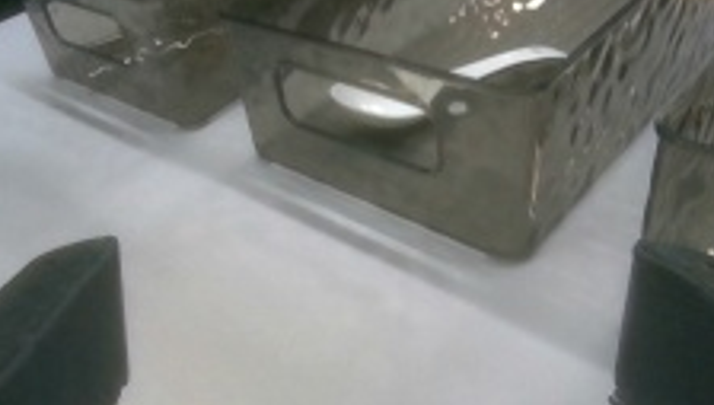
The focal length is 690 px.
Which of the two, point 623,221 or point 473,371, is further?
point 623,221

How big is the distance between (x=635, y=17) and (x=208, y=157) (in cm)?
20.3

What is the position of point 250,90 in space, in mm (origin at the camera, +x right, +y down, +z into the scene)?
(-49, -51, 315)

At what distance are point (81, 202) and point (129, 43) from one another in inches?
3.52

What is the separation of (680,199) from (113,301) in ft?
0.56

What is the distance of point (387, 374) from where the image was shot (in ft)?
0.77

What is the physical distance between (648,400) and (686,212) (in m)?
0.12

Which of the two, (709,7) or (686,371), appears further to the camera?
(709,7)

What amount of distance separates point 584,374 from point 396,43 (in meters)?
0.24

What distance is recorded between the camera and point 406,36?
0.41m

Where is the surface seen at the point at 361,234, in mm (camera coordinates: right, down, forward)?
(1, 14, 294)

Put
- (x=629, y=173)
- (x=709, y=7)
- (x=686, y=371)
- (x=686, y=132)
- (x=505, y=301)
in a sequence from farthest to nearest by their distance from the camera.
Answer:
(x=709, y=7) > (x=629, y=173) > (x=505, y=301) > (x=686, y=132) > (x=686, y=371)

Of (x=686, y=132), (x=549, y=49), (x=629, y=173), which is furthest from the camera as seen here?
(x=549, y=49)

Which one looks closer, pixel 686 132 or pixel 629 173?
pixel 686 132

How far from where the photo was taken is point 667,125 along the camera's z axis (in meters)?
0.20

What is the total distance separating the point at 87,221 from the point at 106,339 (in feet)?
0.84

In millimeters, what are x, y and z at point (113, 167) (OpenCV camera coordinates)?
(-128, -18, 355)

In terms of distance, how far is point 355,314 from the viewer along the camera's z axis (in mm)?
258

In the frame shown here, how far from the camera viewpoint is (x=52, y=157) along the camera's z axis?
36.9 centimetres

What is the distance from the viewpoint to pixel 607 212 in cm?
28.8

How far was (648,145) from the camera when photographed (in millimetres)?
318

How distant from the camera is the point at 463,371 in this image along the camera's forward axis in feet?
0.77

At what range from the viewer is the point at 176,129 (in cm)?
37.8
